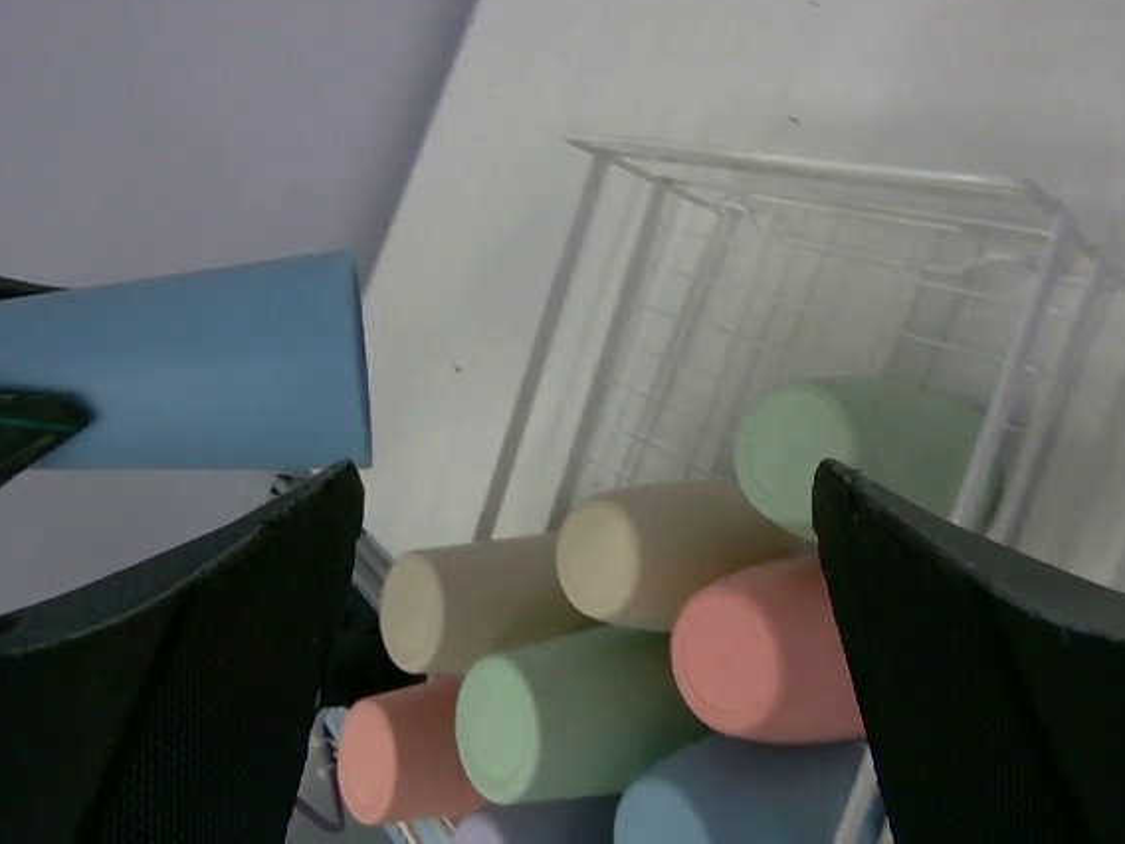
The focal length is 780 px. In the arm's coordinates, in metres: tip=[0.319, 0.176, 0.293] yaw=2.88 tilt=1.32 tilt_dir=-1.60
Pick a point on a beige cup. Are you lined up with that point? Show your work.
Beige cup: at (640, 547)
Spot straight below the gripper: (1017, 579)
Offset right in the picture ≈ -0.108 m
Offset up in the picture ≈ 0.013 m
Picture right, in the arm's axes = (cos(yaw), sin(yaw)) = (cos(2.88), sin(2.88)) = (-0.966, 0.259)
Picture up, in the arm's axes = (-sin(yaw), cos(yaw)) = (-0.259, -0.966)
Move = offset right × picture right + offset up × picture up = -0.108 × (-0.966, 0.259) + 0.013 × (-0.259, -0.966) = (0.101, -0.041) m
New position = tip + move = (0.319, 0.176) + (0.101, -0.041) = (0.420, 0.135) m
Distance to move = √(0.101² + (-0.041)²) = 0.109 m
Lined up (within 0.02 m)? 0.109 ≥ 0.02, so no
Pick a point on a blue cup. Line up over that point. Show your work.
Blue cup: at (230, 369)
Spot straight below the gripper: (1017, 579)
Offset right in the picture ≈ -0.153 m
Offset up in the picture ≈ 0.061 m
Picture right, in the arm's axes = (cos(yaw), sin(yaw)) = (cos(2.88), sin(2.88)) = (-0.966, 0.259)
Picture up, in the arm's axes = (-sin(yaw), cos(yaw)) = (-0.259, -0.966)
Move = offset right × picture right + offset up × picture up = -0.153 × (-0.966, 0.259) + 0.061 × (-0.259, -0.966) = (0.132, -0.099) m
New position = tip + move = (0.319, 0.176) + (0.132, -0.099) = (0.451, 0.077) m
Distance to move = √(0.132² + (-0.099)²) = 0.165 m
Lined up before moving (within 0.02 m)? 0.165 ≥ 0.02, so no
